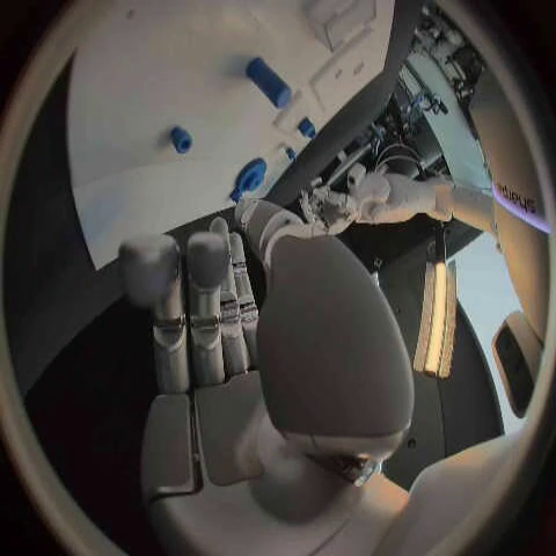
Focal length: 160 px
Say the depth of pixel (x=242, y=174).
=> roughly 8.6 in
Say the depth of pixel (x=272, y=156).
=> roughly 9.8 in
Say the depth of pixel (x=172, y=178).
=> roughly 5.1 in
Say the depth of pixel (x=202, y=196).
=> roughly 7.7 in
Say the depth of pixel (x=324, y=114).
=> roughly 8.8 in
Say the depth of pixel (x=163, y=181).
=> roughly 4.8 in
